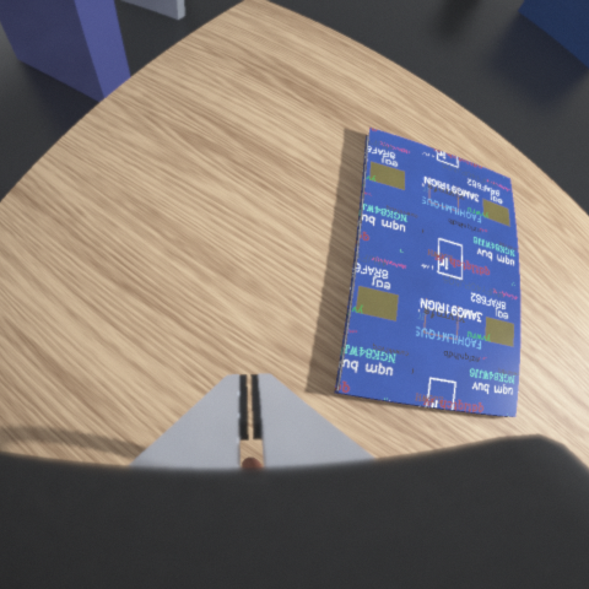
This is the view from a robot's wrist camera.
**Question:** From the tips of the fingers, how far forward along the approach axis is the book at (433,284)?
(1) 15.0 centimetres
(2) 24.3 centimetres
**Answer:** 1

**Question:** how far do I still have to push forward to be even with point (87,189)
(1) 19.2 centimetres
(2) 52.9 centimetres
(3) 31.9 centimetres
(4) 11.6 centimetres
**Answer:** 1

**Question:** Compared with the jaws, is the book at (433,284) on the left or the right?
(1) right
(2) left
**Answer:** 1

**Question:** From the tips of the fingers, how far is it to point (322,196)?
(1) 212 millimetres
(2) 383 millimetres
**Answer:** 1

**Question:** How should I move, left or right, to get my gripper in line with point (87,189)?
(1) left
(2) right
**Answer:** 1

